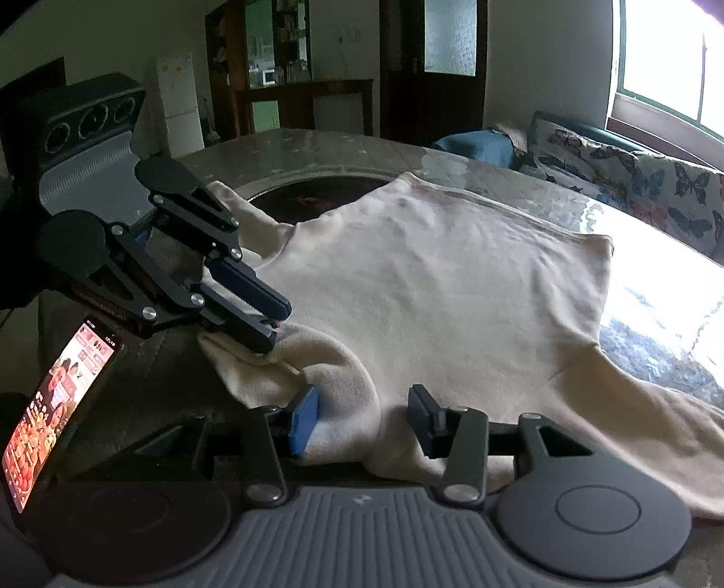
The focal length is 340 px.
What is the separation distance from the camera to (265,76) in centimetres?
401.0

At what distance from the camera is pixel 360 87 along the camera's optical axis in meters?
2.19

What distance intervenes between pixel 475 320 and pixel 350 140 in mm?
607

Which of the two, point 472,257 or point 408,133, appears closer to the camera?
point 472,257

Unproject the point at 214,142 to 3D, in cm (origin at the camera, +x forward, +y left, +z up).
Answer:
(391.9, 204.3, 237.3)

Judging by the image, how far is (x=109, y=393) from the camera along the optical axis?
17.5 cm

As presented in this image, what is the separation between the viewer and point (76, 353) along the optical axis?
0.575 feet

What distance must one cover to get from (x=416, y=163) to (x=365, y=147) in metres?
0.15

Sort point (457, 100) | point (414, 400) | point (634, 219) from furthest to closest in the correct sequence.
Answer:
point (457, 100), point (634, 219), point (414, 400)

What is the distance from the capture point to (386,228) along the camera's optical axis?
0.33m

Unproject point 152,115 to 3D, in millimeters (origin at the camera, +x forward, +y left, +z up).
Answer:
(3218, 2753, 2608)

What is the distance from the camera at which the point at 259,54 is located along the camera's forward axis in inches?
148.21

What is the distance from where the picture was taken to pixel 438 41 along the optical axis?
195.4 cm

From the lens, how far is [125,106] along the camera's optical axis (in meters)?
0.14

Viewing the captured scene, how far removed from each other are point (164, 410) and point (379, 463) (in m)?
0.13

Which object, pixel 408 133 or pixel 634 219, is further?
pixel 408 133

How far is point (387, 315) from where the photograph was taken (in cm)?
22.0

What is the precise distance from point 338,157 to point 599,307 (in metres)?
0.49

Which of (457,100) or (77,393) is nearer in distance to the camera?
(77,393)

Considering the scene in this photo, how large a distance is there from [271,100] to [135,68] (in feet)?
9.21

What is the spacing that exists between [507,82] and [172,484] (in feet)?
7.45

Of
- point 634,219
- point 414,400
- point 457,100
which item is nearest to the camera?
point 414,400

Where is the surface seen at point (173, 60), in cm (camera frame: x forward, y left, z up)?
(273.5, 229.4, 309.2)
